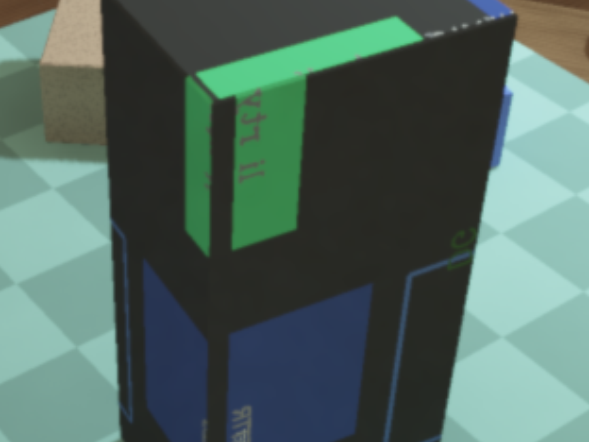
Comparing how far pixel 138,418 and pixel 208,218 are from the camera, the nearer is pixel 208,218.
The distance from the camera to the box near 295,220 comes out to 14 inches.
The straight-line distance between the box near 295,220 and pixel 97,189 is 9 inches.
